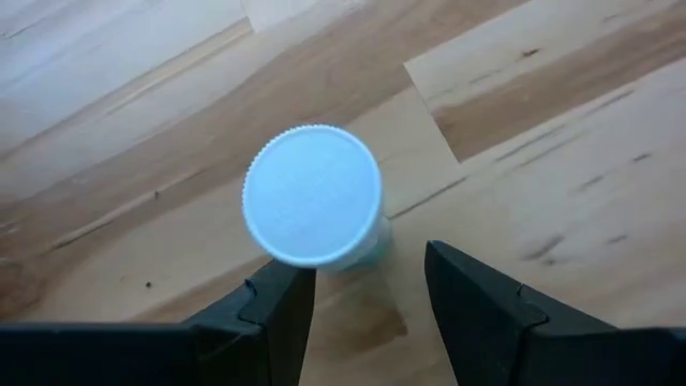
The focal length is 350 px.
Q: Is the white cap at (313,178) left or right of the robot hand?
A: Going by the photo, left.
